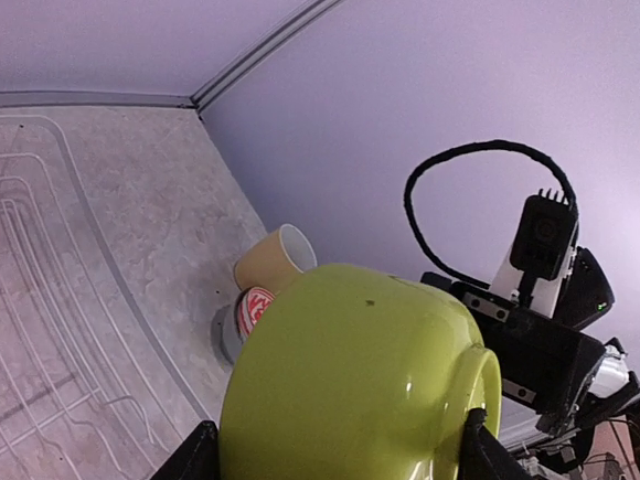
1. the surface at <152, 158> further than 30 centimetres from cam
Yep
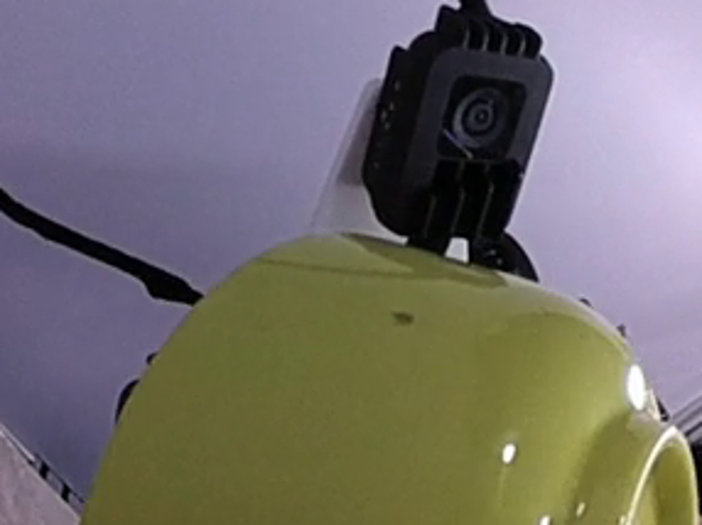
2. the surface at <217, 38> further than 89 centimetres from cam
Nope
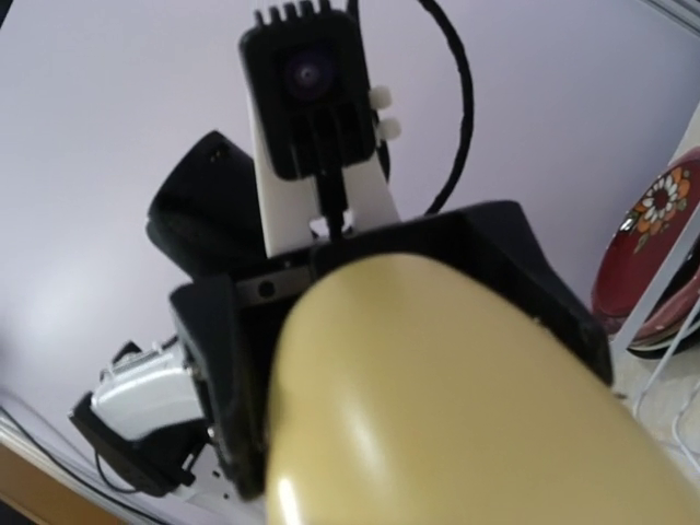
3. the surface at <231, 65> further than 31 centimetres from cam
Yep
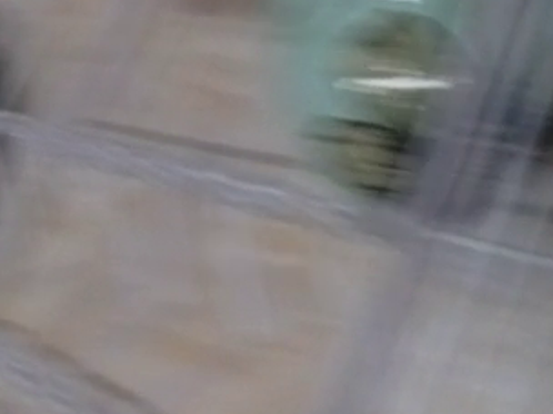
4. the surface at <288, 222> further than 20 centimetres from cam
Yep
